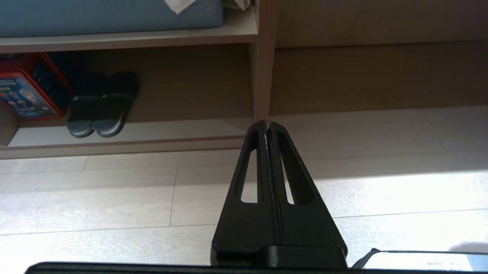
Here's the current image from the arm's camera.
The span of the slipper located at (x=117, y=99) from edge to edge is 0.103 meters.
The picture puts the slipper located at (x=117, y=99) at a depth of 0.832 meters.
